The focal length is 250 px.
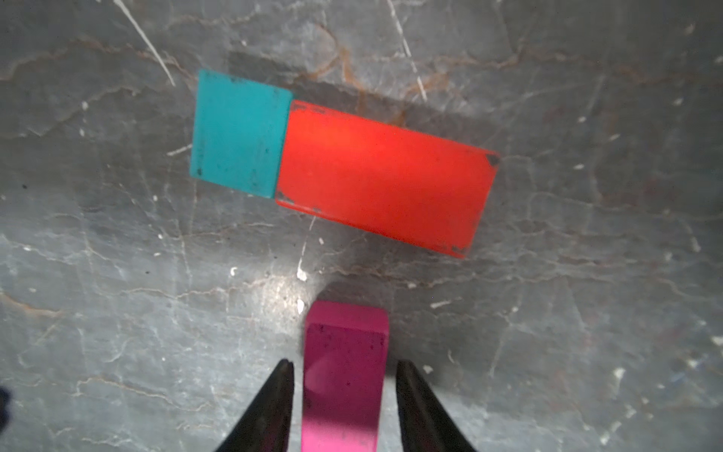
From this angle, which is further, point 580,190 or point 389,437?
point 389,437

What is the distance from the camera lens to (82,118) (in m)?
0.097

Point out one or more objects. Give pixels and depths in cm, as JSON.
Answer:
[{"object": "magenta block", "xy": [347, 332], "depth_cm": 8.4}, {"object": "red block", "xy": [385, 176], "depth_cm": 7.1}, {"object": "teal block", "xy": [240, 133], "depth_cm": 7.5}]

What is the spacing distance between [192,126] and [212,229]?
0.036 meters

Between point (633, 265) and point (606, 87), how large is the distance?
53 millimetres

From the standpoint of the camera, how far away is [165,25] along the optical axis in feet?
0.282

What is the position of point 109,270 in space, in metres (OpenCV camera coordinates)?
(-0.104, 0.018, 0.110)

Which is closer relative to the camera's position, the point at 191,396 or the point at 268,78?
the point at 268,78

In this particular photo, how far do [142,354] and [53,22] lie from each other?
0.417ft

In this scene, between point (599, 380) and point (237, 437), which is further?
point (599, 380)

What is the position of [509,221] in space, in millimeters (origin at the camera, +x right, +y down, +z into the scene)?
(54, -2, 84)

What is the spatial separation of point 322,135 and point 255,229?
1.78 inches

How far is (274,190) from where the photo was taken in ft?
0.252

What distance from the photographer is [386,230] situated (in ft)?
0.243

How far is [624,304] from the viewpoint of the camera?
8.4 centimetres

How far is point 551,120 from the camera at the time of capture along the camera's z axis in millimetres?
76

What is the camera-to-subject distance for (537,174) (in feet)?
0.262

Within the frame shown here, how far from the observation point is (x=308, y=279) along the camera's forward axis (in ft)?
0.320
